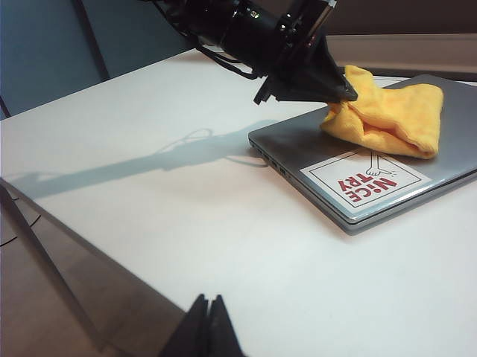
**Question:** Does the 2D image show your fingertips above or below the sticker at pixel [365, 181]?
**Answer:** below

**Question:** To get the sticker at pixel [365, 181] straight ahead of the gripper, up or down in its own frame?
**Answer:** down

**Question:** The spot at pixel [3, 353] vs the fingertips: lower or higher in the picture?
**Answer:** lower

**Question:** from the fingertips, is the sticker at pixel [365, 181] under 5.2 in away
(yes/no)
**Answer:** no

